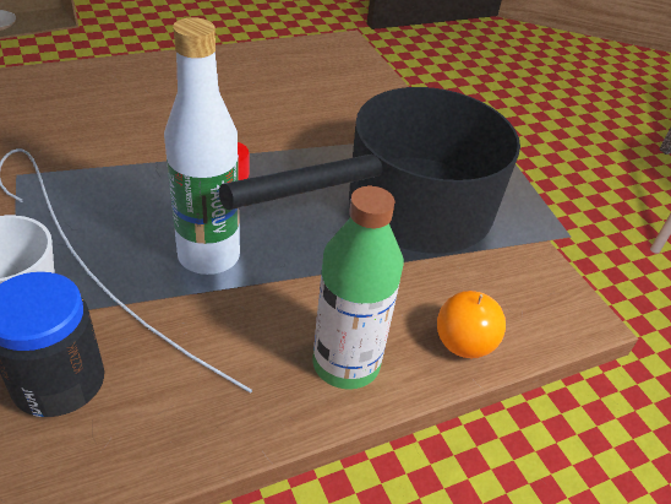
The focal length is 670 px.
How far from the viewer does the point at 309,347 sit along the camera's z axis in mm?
592

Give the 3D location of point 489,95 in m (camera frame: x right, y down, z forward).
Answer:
(0.550, -0.559, 2.397)

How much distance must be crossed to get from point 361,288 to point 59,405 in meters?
0.245

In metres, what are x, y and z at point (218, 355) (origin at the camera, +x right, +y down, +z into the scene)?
(-0.100, 0.089, 0.578)

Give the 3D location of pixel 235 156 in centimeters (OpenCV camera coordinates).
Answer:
(-8.4, -8.1, 57.9)

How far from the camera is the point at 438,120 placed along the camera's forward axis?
0.772 meters

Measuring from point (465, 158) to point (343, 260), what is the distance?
1.182ft

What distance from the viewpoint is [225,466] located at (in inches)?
19.81

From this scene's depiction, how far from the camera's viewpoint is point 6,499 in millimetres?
472

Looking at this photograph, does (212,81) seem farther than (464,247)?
No

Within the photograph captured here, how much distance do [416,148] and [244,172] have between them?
20.8 cm

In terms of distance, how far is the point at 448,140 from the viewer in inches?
30.85

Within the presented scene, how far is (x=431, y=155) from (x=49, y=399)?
1.637ft

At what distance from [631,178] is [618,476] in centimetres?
109.7

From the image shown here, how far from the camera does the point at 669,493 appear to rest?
1311 mm

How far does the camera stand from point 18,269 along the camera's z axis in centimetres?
59.0

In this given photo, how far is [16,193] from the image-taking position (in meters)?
0.704

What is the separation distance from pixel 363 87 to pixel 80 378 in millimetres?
575

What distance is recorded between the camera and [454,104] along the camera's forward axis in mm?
754
